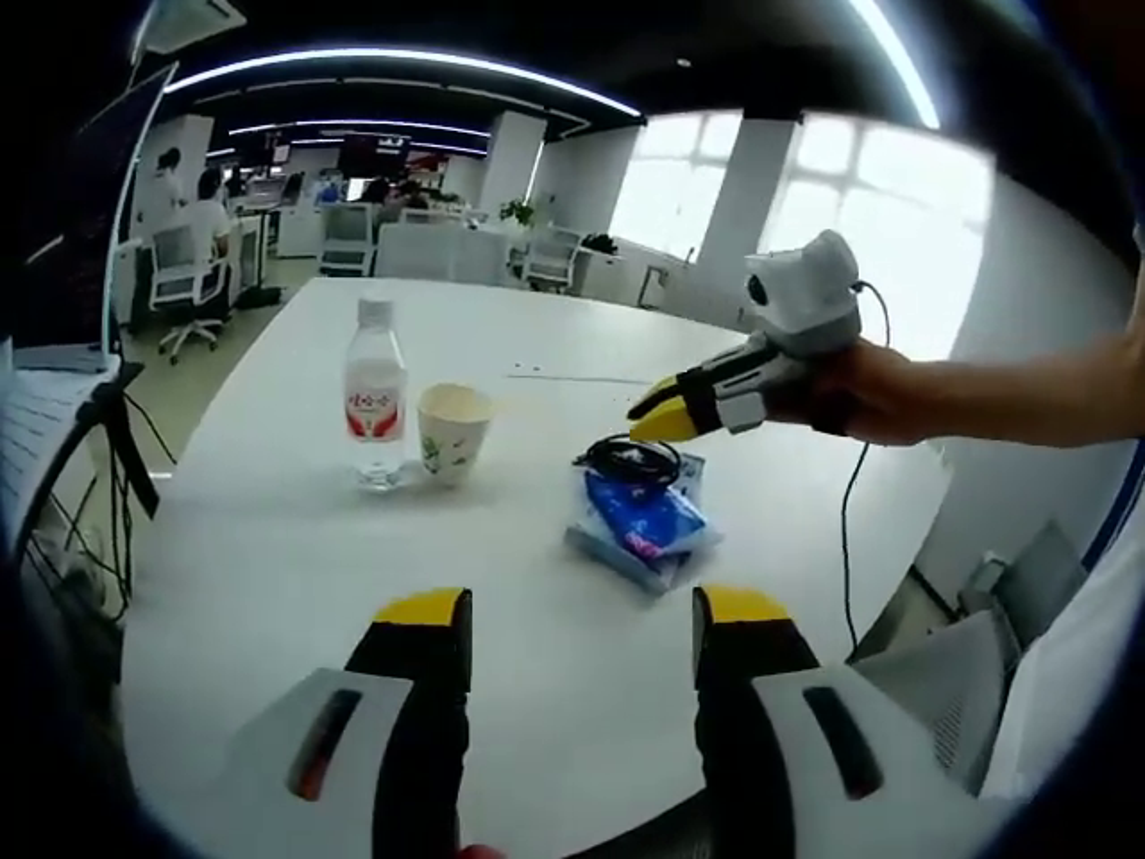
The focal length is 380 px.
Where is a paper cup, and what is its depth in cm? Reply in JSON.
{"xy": [458, 421], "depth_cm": 30.2}
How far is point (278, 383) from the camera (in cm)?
38.8
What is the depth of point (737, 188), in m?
2.611
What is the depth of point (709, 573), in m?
0.337
